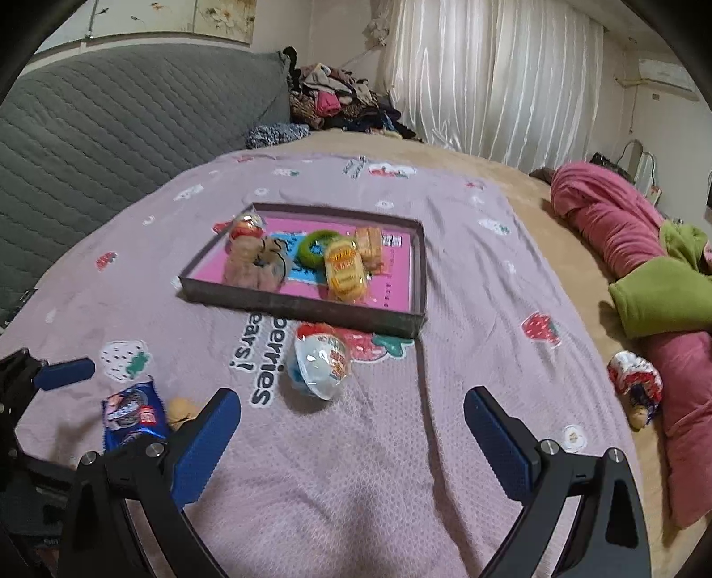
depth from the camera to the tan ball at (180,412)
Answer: 169 mm
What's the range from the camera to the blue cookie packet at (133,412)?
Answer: 160 mm
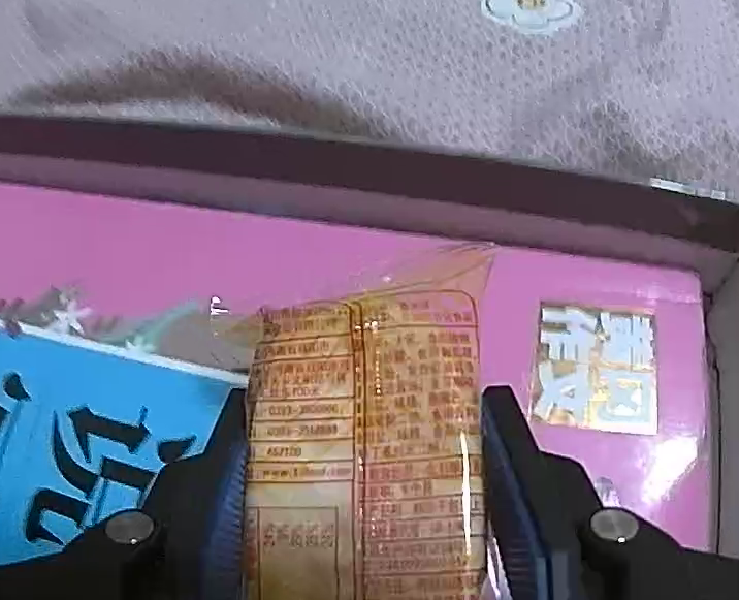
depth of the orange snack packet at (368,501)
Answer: 94 mm
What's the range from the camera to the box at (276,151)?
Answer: 161 mm
